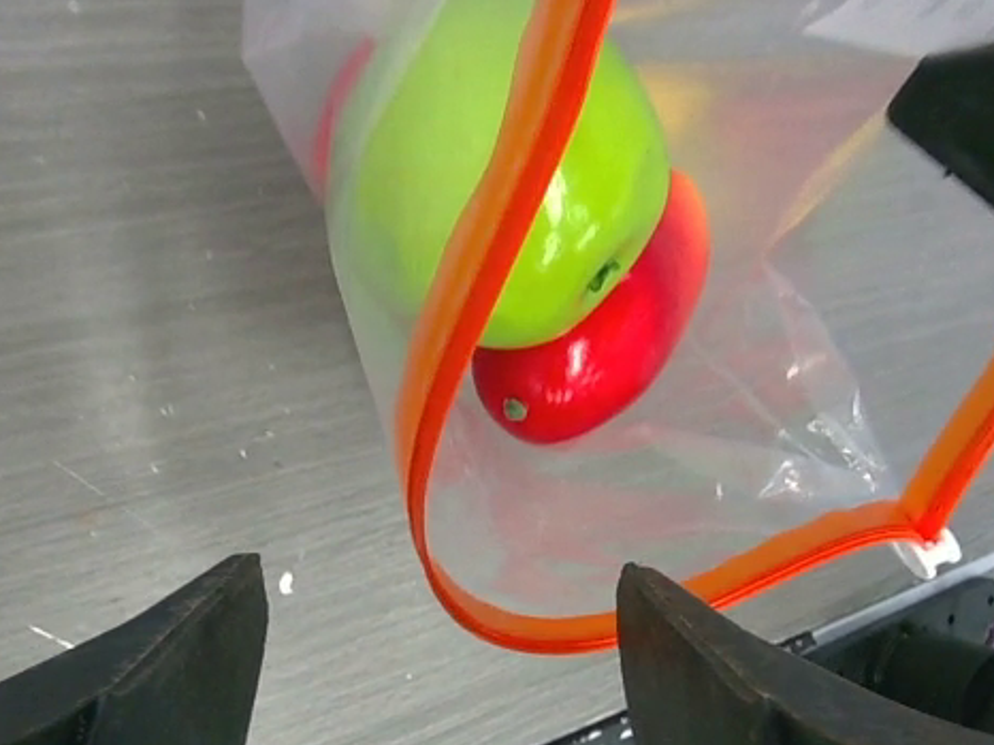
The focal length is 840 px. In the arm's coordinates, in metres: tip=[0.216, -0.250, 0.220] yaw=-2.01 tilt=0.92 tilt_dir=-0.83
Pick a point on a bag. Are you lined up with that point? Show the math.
Bag: at (666, 287)
Spot straight below the gripper: (213, 499)
Error right in the picture ~ 0.102 m
Error up in the picture ~ 0.070 m
Picture right, in the arm's axes = (cos(yaw), sin(yaw)) = (cos(-2.01), sin(-2.01)) = (-0.425, -0.905)
Picture up, in the arm's axes = (-sin(yaw), cos(yaw)) = (0.905, -0.425)
Move = error right * picture right + error up * picture up = 0.102 * (-0.425, -0.905) + 0.070 * (0.905, -0.425) = (0.020, -0.122) m
Target = tip + move = (0.216, -0.250) + (0.020, -0.122) = (0.236, -0.372) m
Length of the move = sqrt(0.020**2 + (-0.122)**2) = 0.124 m
Lined up (within 0.02 m)? 0.124 >= 0.02, so no
